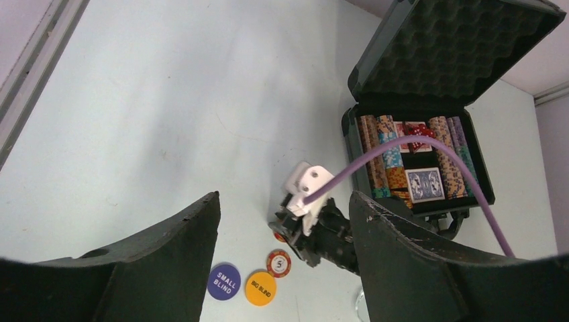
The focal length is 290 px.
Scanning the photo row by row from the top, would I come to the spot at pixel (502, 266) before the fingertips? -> No
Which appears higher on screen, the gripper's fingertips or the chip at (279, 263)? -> The gripper's fingertips
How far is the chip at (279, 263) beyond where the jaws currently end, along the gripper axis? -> About 8.5 cm
